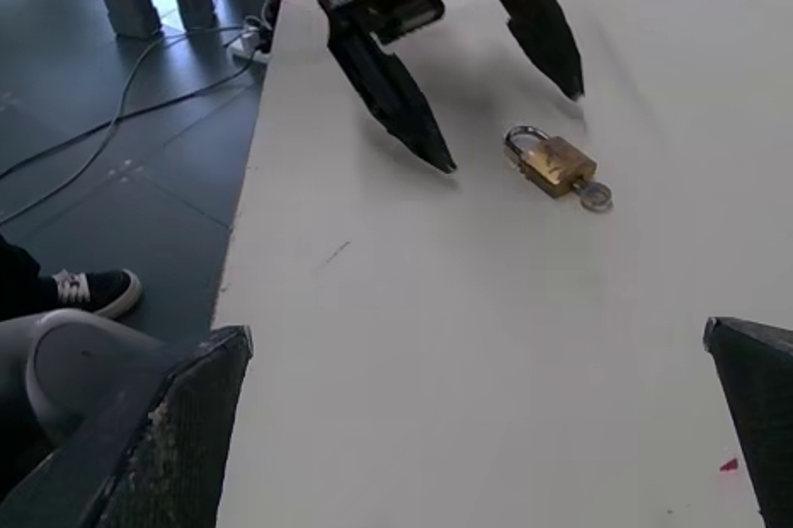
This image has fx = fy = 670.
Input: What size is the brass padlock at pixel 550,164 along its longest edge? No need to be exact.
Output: Roughly 0.05m.
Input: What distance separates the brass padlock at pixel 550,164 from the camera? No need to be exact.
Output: Somewhere near 0.27m.
